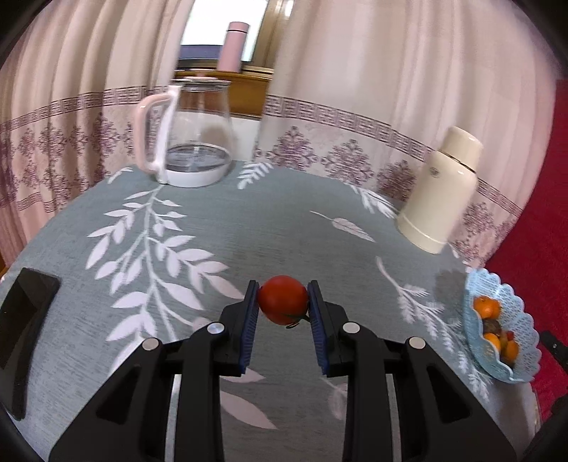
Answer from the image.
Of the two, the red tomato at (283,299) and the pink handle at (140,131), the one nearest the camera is the red tomato.
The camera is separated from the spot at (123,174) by 32.6 cm.
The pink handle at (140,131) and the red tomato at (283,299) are 31.2 cm apart.
